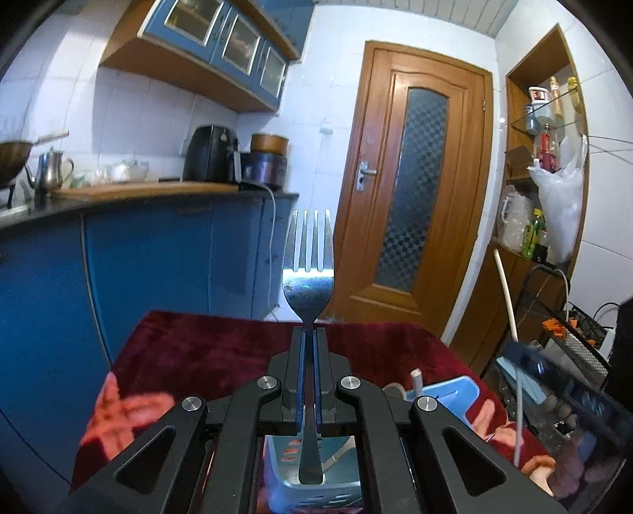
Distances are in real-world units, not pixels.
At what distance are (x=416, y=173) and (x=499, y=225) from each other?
0.563 meters

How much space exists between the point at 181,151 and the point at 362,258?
122.1 centimetres

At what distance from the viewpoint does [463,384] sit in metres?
0.186

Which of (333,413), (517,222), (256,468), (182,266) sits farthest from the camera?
(517,222)

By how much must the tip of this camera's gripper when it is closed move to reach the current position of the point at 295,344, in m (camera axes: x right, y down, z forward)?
(-0.007, -0.001, -0.024)

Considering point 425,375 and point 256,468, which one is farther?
point 425,375

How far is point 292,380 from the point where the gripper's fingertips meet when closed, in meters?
0.049

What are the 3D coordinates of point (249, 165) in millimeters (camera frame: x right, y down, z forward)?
(-335, -572, 1220)

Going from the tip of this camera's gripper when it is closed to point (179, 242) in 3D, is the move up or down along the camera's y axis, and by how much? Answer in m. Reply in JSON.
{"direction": "up", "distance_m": 0.117}

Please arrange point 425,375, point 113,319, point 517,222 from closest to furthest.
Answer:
1. point 425,375
2. point 113,319
3. point 517,222

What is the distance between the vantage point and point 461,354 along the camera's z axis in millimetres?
1135

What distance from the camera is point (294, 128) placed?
1.345 m

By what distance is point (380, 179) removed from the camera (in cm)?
130.7

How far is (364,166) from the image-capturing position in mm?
1307

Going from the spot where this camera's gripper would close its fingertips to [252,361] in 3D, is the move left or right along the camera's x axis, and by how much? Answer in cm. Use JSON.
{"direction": "left", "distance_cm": 8.5}

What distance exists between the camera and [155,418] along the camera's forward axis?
0.631ft

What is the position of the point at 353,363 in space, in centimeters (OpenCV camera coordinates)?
(6.7, 14.7, 36.4)

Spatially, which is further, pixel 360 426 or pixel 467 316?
pixel 467 316

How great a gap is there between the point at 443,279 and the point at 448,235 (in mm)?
275

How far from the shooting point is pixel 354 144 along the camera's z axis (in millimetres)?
1286

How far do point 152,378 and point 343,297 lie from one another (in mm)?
1391

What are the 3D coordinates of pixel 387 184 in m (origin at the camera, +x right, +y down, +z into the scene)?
(0.442, -0.497, 1.306)

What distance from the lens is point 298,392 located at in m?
0.077

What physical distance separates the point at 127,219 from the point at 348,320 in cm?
139.6

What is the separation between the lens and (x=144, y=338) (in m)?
0.304

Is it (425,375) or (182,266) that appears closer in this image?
(425,375)

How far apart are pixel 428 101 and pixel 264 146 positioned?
1.029m
